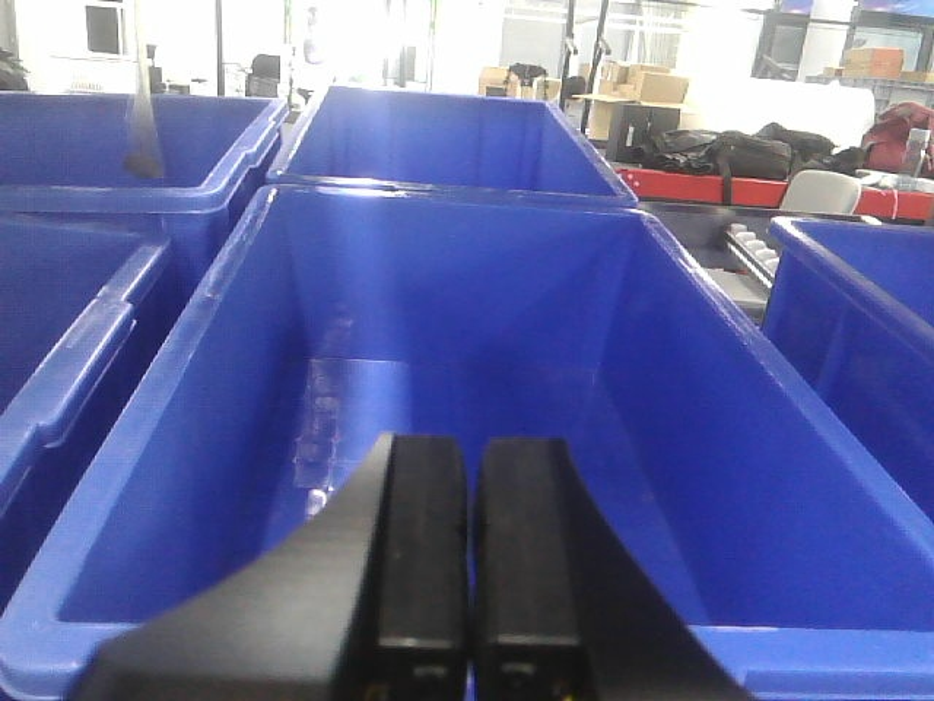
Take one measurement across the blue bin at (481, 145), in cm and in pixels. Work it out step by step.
Actual size ≈ 34.5 cm
Endpoints: (294, 133), (597, 154)
Size in the image = √((597 - 294)² + (154 - 133)²) = 304 px
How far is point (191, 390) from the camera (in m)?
0.376
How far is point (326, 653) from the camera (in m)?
0.062
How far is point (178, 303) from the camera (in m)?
0.537
